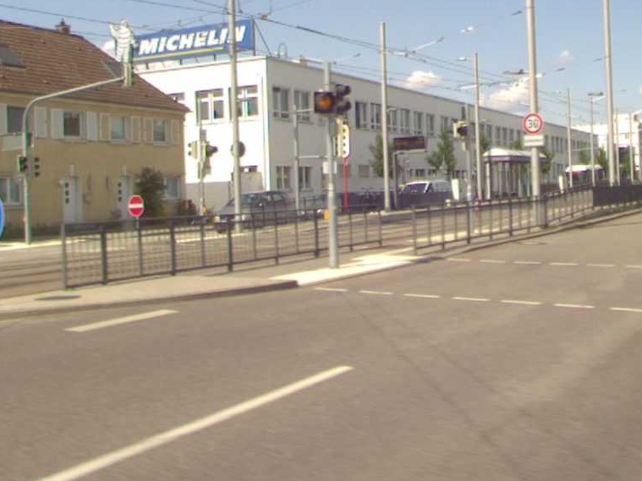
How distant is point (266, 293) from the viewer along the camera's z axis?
11.5 meters

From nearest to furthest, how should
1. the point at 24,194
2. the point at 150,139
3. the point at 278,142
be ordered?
the point at 24,194 < the point at 150,139 < the point at 278,142

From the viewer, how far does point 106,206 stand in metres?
41.4

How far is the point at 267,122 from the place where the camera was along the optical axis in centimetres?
5479

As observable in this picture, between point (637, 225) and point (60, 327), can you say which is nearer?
point (60, 327)

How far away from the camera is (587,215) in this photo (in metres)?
27.9

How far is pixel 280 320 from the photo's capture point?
9.19 meters

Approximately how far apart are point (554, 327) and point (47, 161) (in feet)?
109

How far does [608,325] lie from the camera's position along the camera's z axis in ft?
28.6

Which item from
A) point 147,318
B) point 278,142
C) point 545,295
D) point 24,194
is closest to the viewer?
point 147,318

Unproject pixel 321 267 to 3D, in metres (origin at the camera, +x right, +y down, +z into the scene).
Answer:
(0.02, 0.46, 15.10)

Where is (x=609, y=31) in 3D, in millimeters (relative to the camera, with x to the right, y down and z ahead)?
(11991, -8309, 33177)

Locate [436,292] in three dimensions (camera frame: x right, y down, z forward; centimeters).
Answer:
(163, 70, 1159)

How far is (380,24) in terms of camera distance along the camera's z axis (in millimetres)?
38272

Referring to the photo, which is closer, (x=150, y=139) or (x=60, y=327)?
(x=60, y=327)

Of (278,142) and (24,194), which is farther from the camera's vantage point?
(278,142)

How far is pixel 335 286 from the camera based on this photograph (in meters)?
12.5

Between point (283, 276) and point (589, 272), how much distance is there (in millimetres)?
5160

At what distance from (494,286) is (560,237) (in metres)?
10.4

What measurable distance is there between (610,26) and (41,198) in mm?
25717

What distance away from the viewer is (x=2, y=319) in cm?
970

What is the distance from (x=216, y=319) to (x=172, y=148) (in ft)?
123

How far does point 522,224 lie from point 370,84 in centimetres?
4751
